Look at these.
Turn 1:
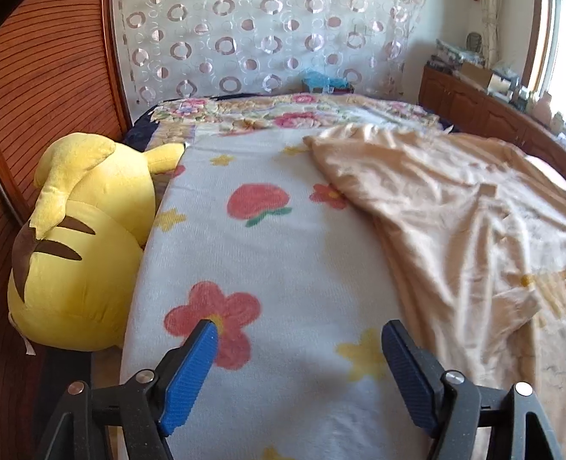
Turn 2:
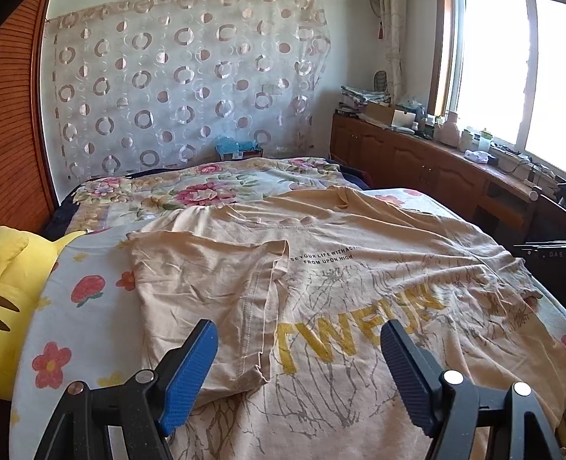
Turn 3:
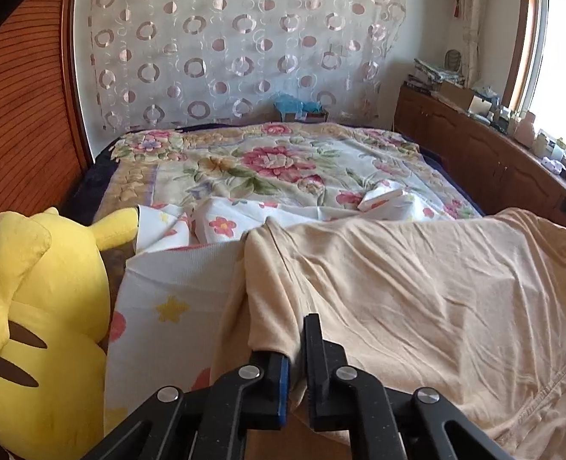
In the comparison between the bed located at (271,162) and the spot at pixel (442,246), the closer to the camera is the spot at pixel (442,246).
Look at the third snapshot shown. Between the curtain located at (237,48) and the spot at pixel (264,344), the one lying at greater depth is the curtain located at (237,48).
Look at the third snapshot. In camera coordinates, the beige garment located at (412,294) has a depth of 176 mm.
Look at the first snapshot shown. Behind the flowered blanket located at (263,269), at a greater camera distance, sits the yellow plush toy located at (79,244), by 129 mm.
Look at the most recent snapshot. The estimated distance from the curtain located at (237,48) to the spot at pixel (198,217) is 1466 mm.
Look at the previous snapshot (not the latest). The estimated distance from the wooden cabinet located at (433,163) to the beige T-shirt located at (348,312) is 1415 mm.
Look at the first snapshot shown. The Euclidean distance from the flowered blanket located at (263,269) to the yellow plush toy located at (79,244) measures 297 mm.
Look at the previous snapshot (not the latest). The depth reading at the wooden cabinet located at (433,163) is 1295 mm.
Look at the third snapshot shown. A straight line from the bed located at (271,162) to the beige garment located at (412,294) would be 776 mm long.
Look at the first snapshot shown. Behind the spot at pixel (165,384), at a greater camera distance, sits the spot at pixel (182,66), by 1446 mm.
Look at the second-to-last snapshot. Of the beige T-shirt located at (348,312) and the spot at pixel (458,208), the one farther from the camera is the spot at pixel (458,208).
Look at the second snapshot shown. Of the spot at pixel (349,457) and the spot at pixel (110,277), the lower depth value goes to the spot at pixel (349,457).
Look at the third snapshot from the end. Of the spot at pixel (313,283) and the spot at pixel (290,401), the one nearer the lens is the spot at pixel (290,401).
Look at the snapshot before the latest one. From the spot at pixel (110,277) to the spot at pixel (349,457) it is 289 mm.
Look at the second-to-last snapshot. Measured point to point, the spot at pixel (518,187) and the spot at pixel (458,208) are 379 mm apart.
